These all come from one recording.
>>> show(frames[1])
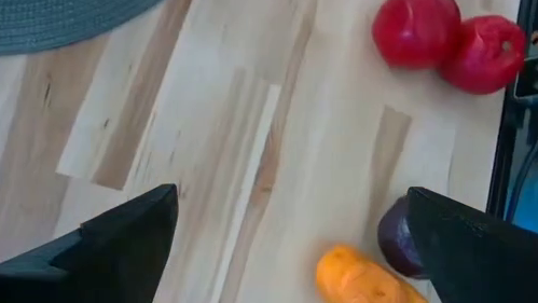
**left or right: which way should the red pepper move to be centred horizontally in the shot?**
Left.

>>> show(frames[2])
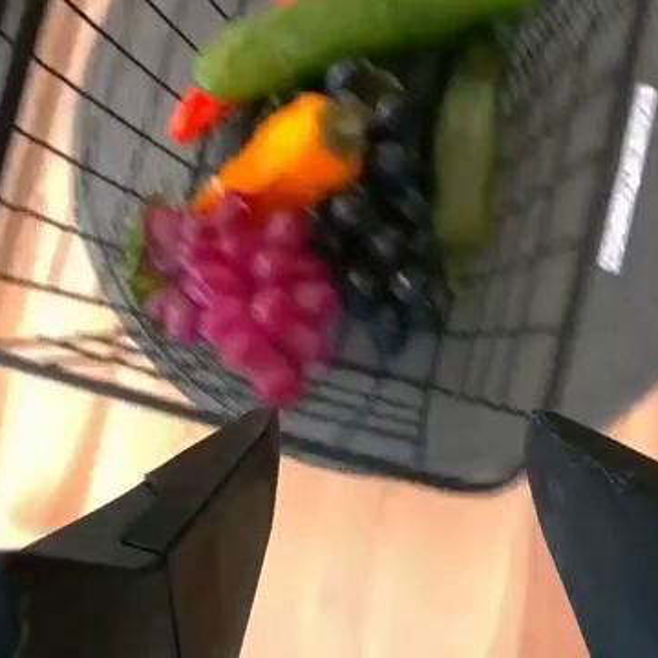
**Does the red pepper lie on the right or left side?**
Left.

